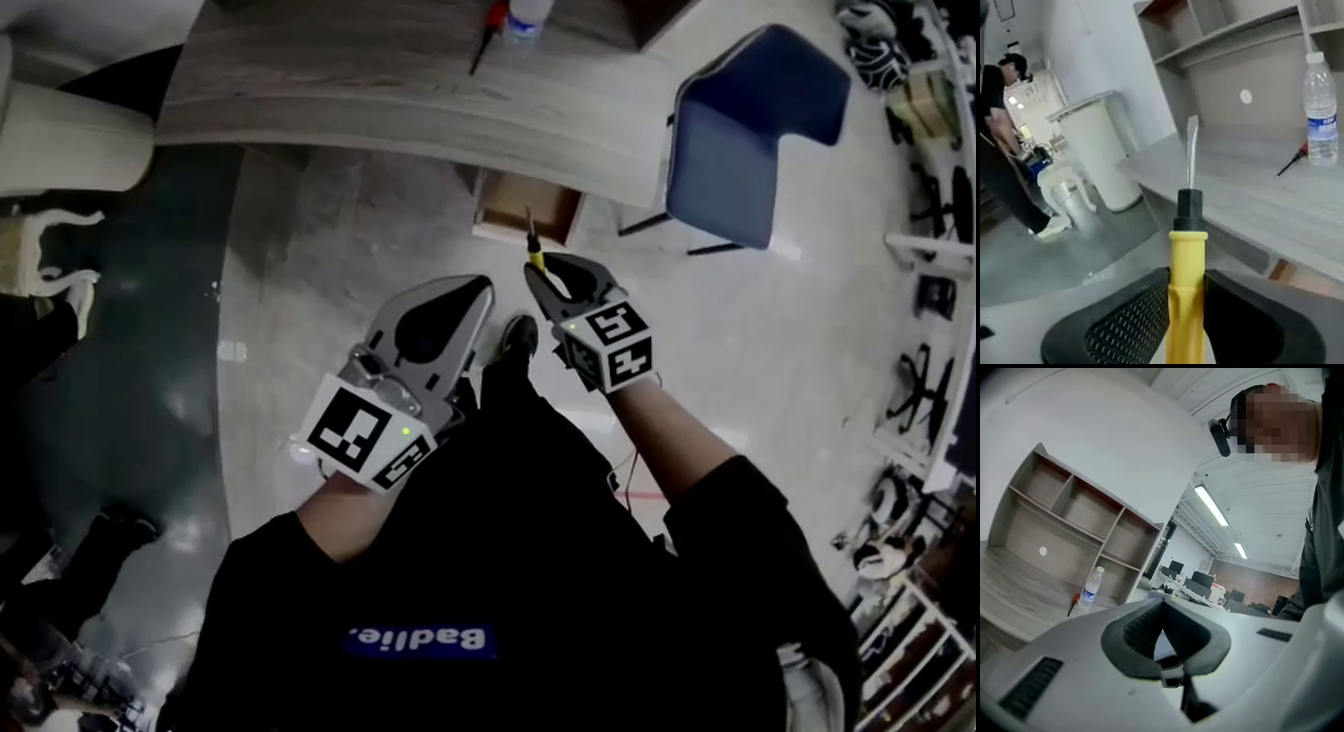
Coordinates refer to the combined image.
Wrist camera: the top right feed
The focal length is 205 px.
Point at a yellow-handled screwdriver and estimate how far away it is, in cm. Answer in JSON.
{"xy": [1183, 299], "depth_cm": 9.8}
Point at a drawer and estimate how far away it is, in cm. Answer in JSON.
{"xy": [1295, 274], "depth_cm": 34.4}
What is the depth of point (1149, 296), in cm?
8.4
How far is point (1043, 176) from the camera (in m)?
1.19
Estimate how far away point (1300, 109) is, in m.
0.55
